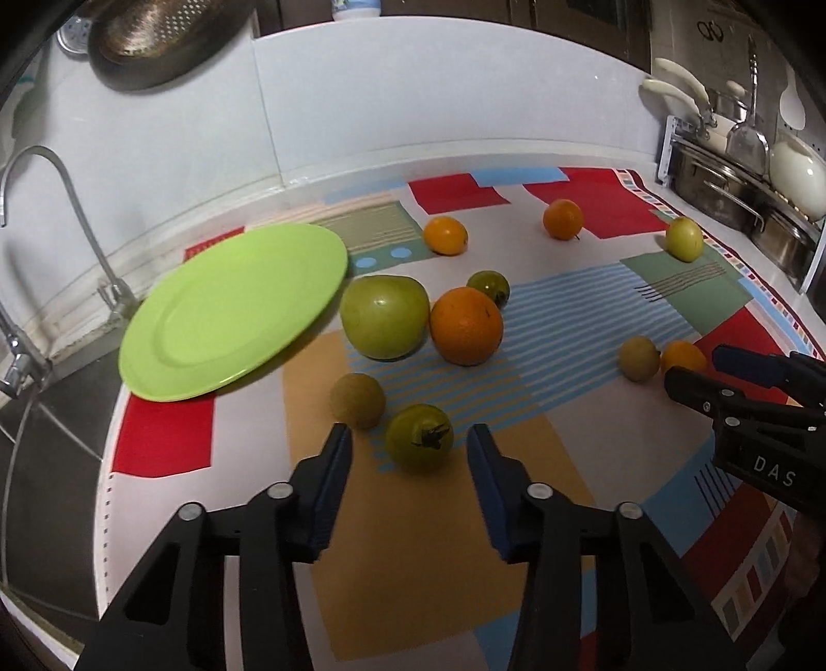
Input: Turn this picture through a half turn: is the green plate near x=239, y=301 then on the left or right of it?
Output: Right
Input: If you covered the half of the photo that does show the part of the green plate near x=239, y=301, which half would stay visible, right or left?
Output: Right
